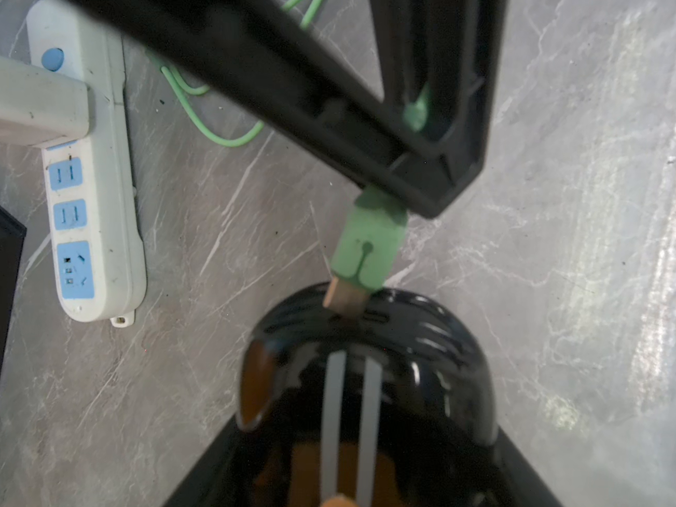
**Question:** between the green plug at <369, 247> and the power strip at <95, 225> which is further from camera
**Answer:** I think the power strip.

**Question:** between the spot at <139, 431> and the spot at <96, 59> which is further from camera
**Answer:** I think the spot at <139, 431>.

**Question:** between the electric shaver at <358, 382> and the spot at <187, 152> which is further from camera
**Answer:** I think the spot at <187, 152>.

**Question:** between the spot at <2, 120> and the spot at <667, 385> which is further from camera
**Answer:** I think the spot at <2, 120>.

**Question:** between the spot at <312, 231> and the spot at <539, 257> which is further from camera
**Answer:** I think the spot at <312, 231>.

